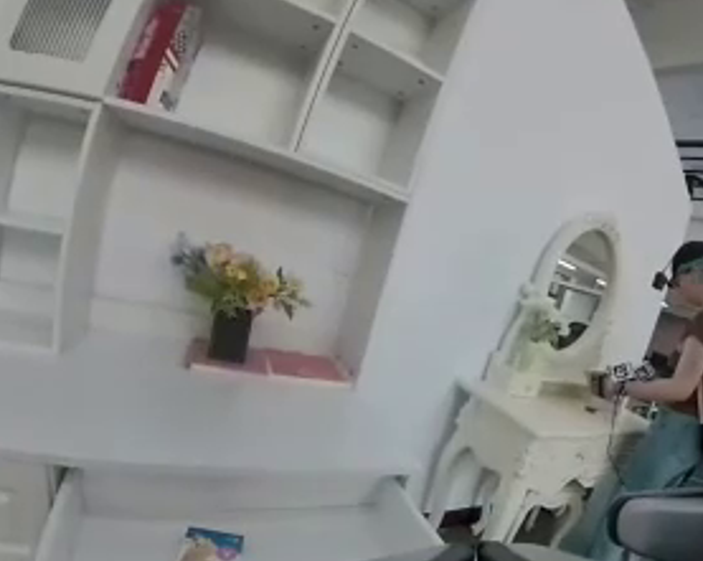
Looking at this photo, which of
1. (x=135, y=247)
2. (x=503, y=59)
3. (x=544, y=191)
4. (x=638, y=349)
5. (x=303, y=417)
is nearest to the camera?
(x=303, y=417)

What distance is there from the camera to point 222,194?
1068mm

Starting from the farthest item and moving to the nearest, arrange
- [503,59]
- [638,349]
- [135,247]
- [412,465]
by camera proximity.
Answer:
1. [638,349]
2. [503,59]
3. [135,247]
4. [412,465]

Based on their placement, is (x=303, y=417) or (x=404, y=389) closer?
(x=303, y=417)

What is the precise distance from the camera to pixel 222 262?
840 millimetres

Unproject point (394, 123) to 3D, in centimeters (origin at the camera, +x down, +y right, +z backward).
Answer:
(-47.6, 11.2, -116.3)

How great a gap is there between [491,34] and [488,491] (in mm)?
1861

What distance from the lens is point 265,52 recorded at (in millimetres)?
1037

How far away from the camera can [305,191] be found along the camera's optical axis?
1.13 metres

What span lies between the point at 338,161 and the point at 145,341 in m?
0.71

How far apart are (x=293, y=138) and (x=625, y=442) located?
5.162 feet

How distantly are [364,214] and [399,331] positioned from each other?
39.4cm

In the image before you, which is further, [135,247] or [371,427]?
[135,247]

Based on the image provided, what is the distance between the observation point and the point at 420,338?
4.303ft

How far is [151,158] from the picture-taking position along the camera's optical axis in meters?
1.00

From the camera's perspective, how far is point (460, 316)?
135.6 centimetres

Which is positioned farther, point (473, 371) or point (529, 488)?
point (473, 371)

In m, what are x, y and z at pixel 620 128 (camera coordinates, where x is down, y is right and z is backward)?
(-0.783, 1.178, -1.489)

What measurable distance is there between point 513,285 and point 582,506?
41.98 inches

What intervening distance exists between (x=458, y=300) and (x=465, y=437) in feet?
1.71

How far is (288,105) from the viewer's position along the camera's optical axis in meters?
1.08

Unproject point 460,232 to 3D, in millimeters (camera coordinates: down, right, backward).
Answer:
(-175, 366, -1302)

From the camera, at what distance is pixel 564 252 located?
1.44 m
